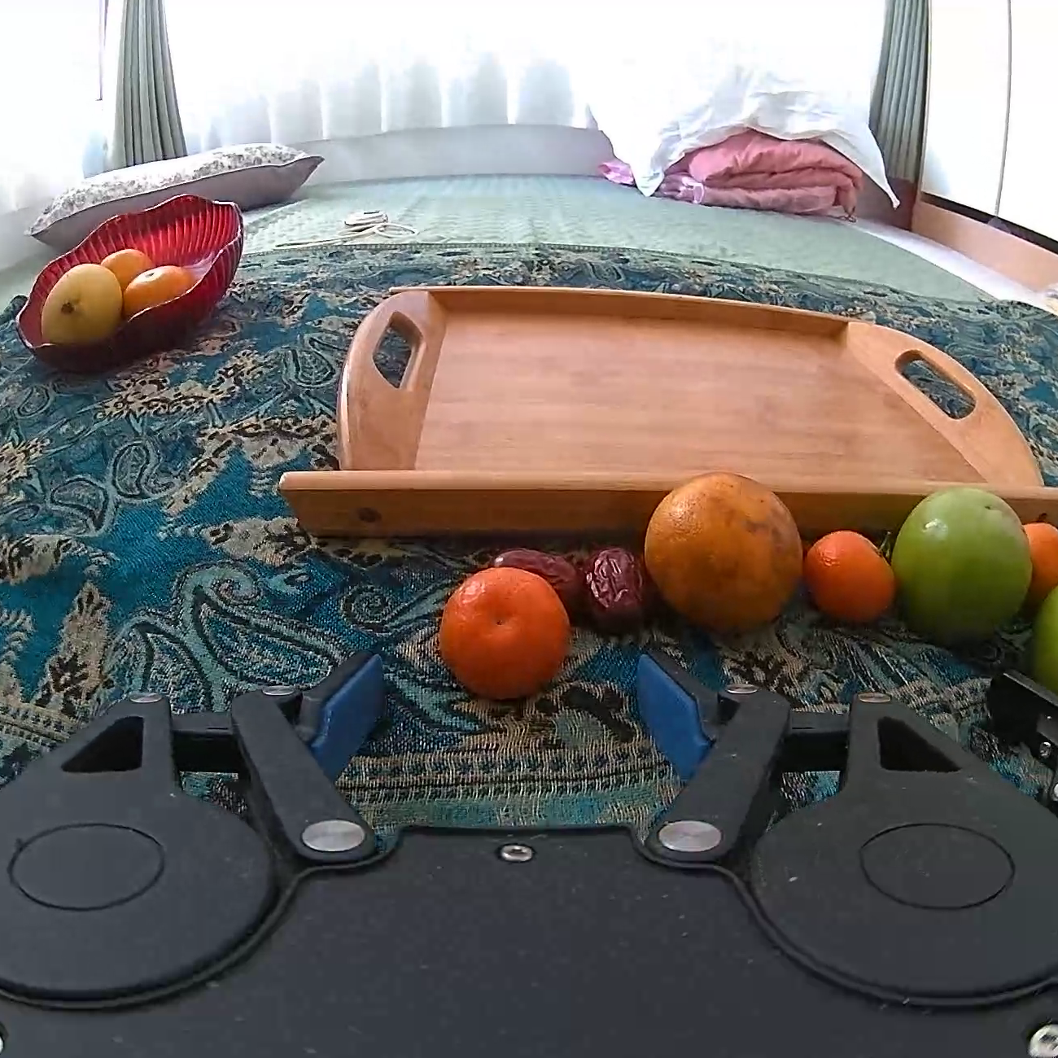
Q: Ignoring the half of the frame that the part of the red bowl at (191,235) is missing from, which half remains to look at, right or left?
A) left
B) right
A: A
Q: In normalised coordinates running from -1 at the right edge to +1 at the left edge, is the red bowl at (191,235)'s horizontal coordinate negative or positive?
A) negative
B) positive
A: B
